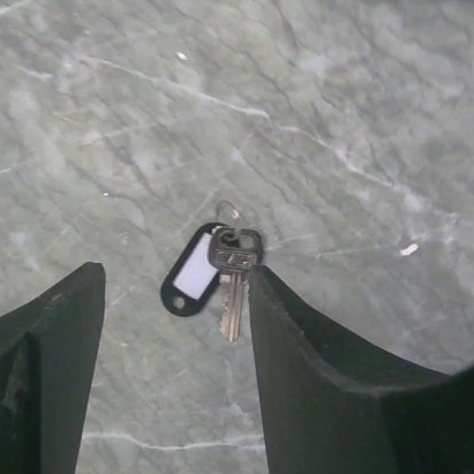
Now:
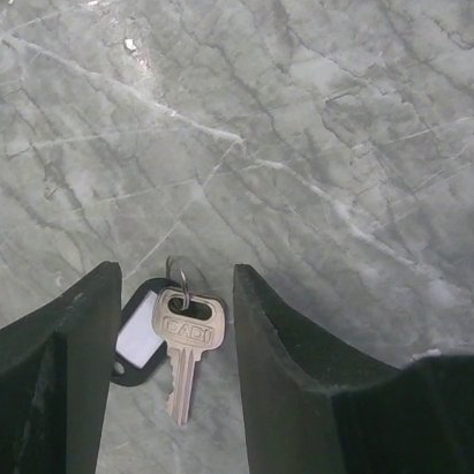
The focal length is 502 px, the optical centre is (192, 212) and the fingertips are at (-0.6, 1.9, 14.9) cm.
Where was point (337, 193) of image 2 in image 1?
[336, 143]
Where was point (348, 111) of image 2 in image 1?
[338, 87]
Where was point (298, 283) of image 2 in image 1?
[315, 211]
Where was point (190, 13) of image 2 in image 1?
[225, 32]
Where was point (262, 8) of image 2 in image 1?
[275, 26]
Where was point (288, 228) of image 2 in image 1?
[305, 172]
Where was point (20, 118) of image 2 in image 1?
[93, 116]
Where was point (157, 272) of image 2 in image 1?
[208, 219]
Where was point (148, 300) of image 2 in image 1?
[203, 240]
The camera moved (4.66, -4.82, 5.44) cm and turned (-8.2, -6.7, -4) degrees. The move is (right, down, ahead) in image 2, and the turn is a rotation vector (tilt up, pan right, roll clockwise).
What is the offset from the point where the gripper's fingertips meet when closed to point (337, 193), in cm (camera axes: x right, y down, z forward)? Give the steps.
In image 1: (336, 143)
Lens distortion: small
Without the rotation = (336, 143) rotated by (8.2, 6.7, 4) degrees = (415, 76)
Disparity in y = 76 - 193 = -117 px
Pixels from centre = 76 - 212 = -136 px
Depth = (focal length × move down - pixels from centre × move ahead) / disparity = (502 × (-4.82) - (-136) × 5.44) / (-117) = (-2419.64 - (-739.84)) / (-117) = -1679.8 / (-117) = 14.4 cm
Right of the camera = (x - centre x) × depth / focal length = (337 - 192) × 14.4 / 502 = 4.2 cm
Down from the camera = (y - centre y) × depth / focal length = (193 - 212) × 14.4 / 502 = -0.5 cm
From the fingertips = (right, down, depth) - fingertips = (4.2, -0.5, 14.4) - (-0.6, 1.9, 14.9) = (4.8, -2.4, -0.5) cm
Would closing now pinch that exact spot? no
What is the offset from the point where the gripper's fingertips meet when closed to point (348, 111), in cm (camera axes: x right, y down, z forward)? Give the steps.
In image 1: (338, 87)
Lens distortion: small
Without the rotation = (338, 87) rotated by (8.2, 6.7, 4) degrees = (425, 14)
Disparity in y = 14 - 111 = -97 px
Pixels from centre = 14 - 212 = -198 px
Depth = (focal length × move down - pixels from centre × move ahead) / disparity = (502 × (-4.82) - (-198) × 5.44) / (-97) = (-2419.64 - (-1077.12)) / (-97) = -1342.52 / (-97) = 13.8 cm
Right of the camera = (x - centre x) × depth / focal length = (348 - 192) × 13.8 / 502 = 4.3 cm
Down from the camera = (y - centre y) × depth / focal length = (111 - 212) × 13.8 / 502 = -2.8 cm
From the fingertips = (right, down, depth) - fingertips = (4.3, -2.8, 13.8) - (-0.6, 1.9, 14.9) = (4.9, -4.7, -1.1) cm
Would closing now pinch that exact spot? no
